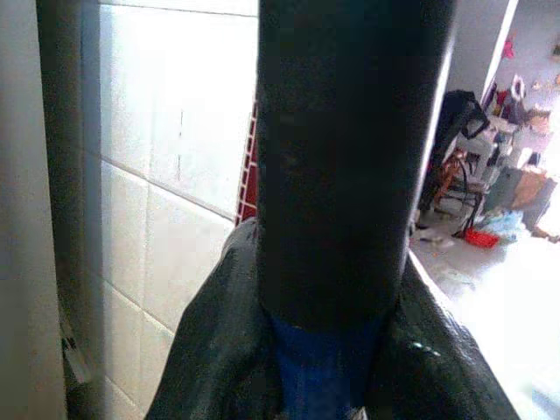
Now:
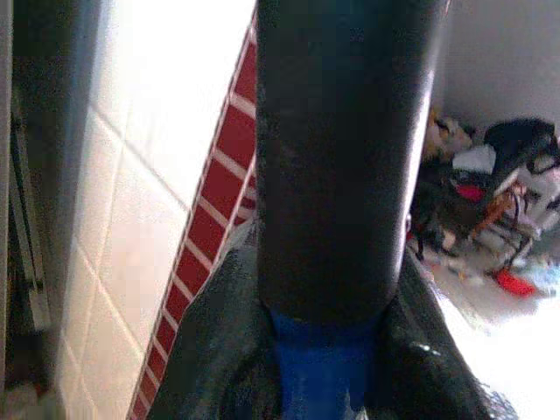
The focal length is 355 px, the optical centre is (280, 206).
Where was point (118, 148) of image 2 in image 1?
[144, 187]
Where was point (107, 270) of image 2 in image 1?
[151, 298]
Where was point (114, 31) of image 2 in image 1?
[121, 93]
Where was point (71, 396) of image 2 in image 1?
out of view
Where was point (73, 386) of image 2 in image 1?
out of view
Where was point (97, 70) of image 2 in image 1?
[107, 128]
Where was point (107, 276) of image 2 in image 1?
[152, 304]
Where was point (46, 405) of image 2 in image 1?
out of view
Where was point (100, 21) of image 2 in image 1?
[103, 87]
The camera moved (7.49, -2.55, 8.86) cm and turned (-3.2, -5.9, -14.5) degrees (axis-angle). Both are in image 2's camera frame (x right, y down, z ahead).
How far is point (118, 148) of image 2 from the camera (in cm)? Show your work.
In image 1: (144, 187)
Lens distortion: small
Without the rotation = (144, 187) rotated by (3.2, 5.9, 14.5) degrees = (195, 140)
Shift in x = 195 − 118 = 77 px
Pixels from centre = 195 − 280 = -85 px
Depth = (focal length × move right − pixels from centre × move ahead) / shift = (355 × 7.49 − (-85) × 8.86) / 77 = (2658.95 − (-753.1)) / 77 = 3412.05 / 77 = 44.3 cm
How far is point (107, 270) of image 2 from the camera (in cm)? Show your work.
In image 1: (151, 298)
Lens distortion: small
Without the rotation = (151, 298) rotated by (3.2, 5.9, 14.5) degrees = (176, 246)
Shift in x = 176 − 107 = 69 px
Pixels from centre = 176 − 280 = -104 px
Depth = (focal length × move right − pixels from centre × move ahead) / shift = (355 × 7.49 − (-104) × 8.86) / 69 = (2658.95 − (-921.44)) / 69 = 3580.39 / 69 = 51.9 cm
